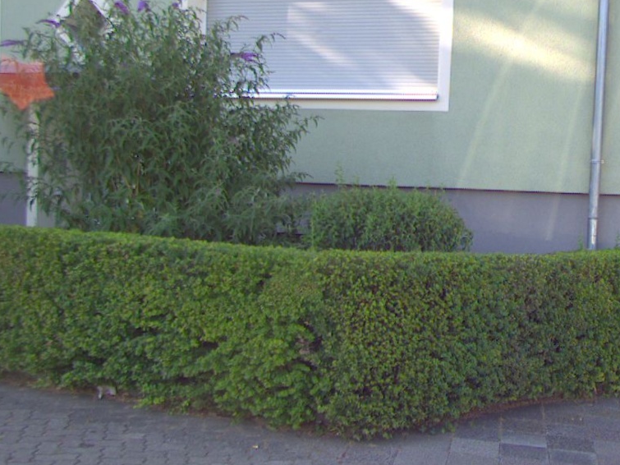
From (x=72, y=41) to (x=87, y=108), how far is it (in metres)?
0.47

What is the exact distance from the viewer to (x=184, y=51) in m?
7.00

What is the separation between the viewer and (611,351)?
6.07 meters

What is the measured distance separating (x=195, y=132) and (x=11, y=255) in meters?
1.62

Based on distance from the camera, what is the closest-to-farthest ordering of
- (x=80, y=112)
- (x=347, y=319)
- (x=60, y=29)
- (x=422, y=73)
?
(x=347, y=319) < (x=60, y=29) < (x=80, y=112) < (x=422, y=73)

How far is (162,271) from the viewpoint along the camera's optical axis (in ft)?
17.3

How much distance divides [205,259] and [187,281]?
18cm

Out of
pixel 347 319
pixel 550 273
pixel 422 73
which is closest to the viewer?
pixel 347 319

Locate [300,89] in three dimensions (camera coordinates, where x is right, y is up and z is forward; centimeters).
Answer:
(-8, 153, 922)

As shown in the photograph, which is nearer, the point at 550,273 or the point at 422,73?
the point at 550,273

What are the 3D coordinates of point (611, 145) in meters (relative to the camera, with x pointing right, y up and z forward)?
(2.89, 0.81, 7.52)

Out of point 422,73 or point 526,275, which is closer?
point 526,275

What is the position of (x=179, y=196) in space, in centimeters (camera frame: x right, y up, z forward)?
(-103, 27, 684)

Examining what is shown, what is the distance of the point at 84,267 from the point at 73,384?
0.88m

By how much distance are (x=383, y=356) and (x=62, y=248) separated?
223 centimetres

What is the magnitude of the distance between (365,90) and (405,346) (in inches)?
160

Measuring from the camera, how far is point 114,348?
18.0 ft

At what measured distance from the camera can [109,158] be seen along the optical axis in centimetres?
659

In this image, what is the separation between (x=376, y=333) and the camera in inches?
188

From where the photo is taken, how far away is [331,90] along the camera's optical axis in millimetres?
9084

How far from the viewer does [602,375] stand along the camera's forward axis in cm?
606

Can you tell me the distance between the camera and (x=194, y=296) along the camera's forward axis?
515 centimetres
